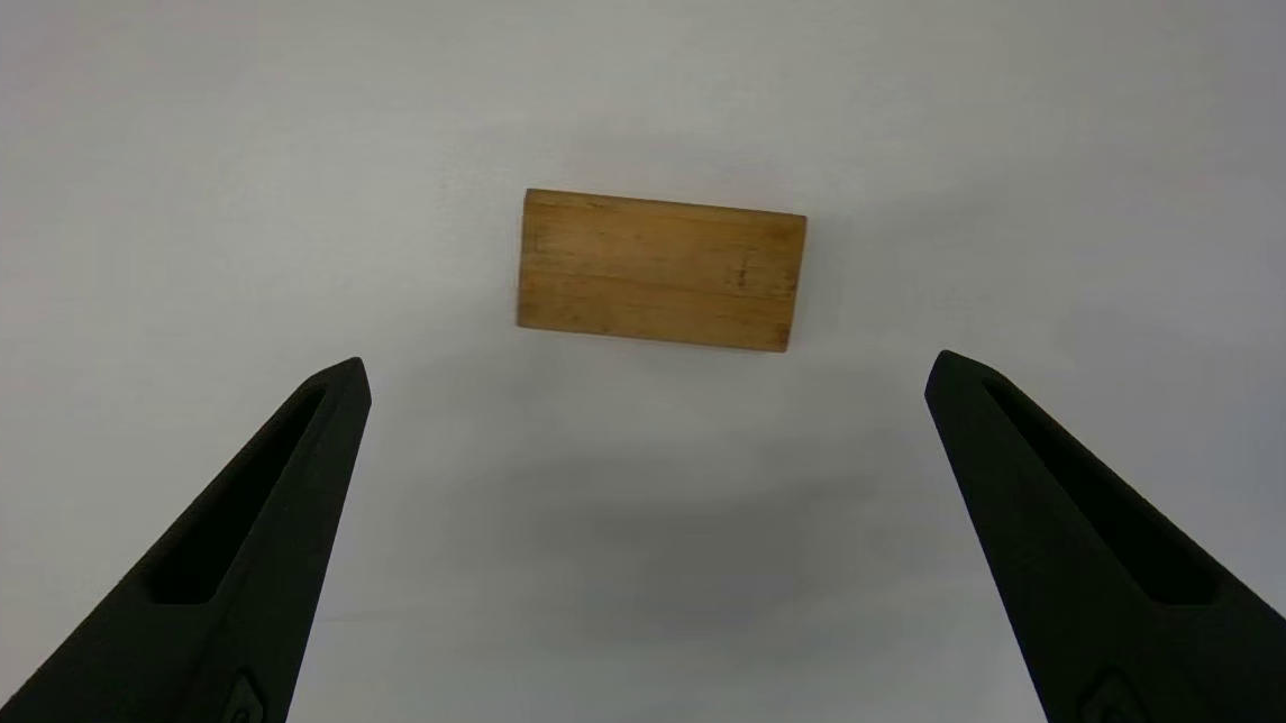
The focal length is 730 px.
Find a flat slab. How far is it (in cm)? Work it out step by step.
Pixel: (662, 270)
Edge pixels: (520, 257), (797, 284)
Span in the image = sqrt((797 - 520)^2 + (284 - 257)^2) = 278 px
True span ≈ 6.6 cm
Depth = focal length * true span / span in the image = 730 * 6.6 / 278 = 17.3 cm
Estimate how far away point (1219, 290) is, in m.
0.189
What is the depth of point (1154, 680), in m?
0.073
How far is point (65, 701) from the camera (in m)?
0.066
